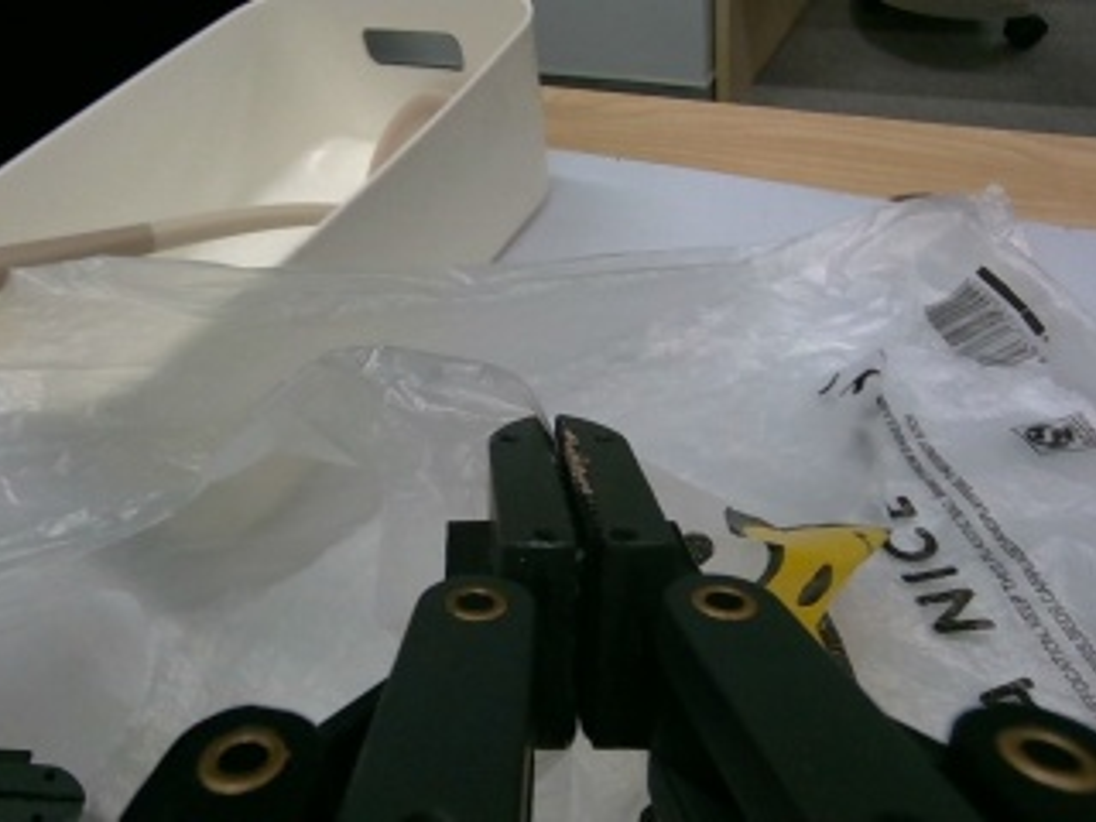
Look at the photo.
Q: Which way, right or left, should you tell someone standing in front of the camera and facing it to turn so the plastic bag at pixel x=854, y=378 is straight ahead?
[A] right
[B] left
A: B
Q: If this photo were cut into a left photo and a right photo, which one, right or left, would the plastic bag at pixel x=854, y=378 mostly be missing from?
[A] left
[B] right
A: A
